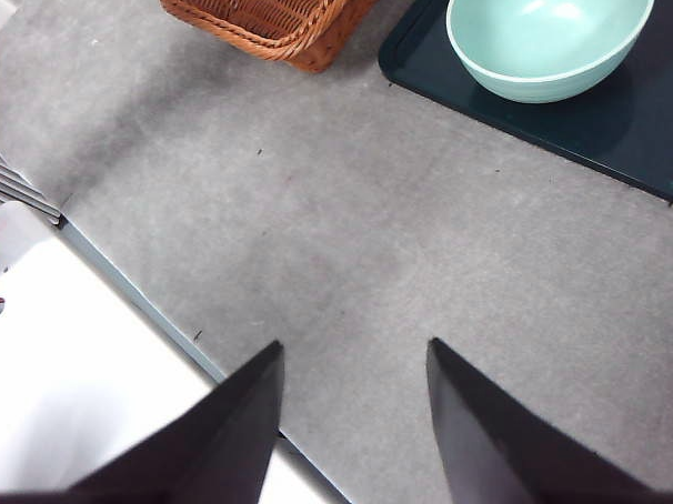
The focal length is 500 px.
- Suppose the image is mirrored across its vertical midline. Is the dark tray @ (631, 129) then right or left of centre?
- Left.
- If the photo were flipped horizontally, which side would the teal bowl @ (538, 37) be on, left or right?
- Left.
